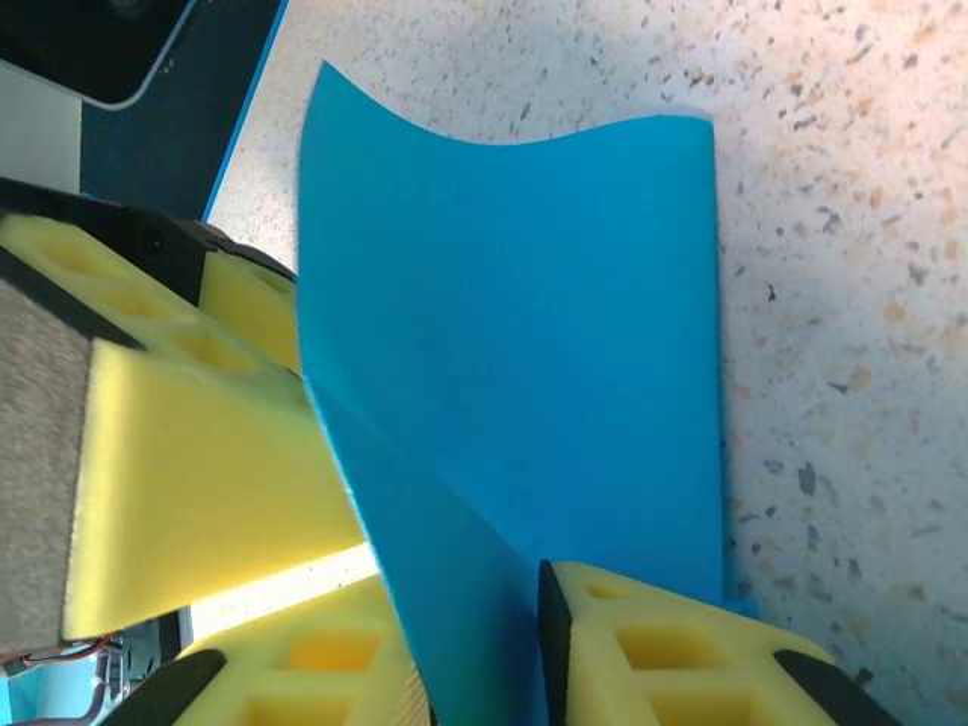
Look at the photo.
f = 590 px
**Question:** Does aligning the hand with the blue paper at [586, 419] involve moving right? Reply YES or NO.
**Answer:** YES

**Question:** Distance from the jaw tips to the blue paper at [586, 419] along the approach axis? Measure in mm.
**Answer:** 35 mm

